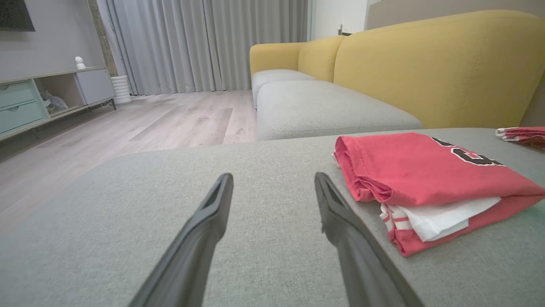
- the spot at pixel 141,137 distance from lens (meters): 1.60
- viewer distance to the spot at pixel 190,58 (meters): 3.25
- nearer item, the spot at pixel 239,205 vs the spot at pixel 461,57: spot at pixel 239,205
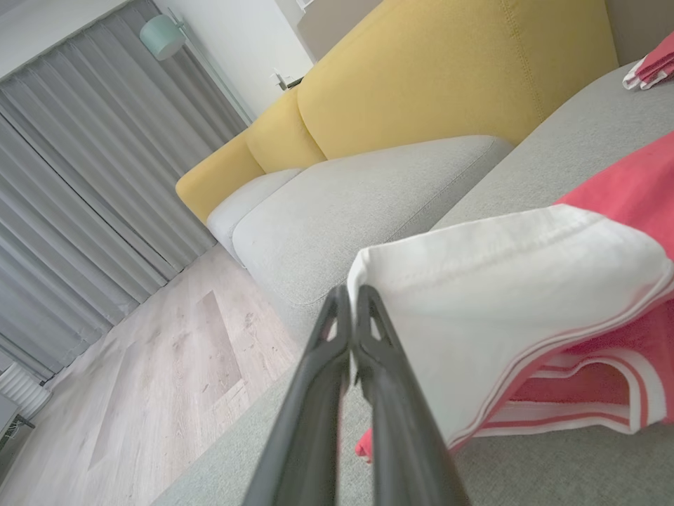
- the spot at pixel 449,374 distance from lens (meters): 0.12
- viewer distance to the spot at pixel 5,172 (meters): 2.77
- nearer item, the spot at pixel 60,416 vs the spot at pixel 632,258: spot at pixel 632,258
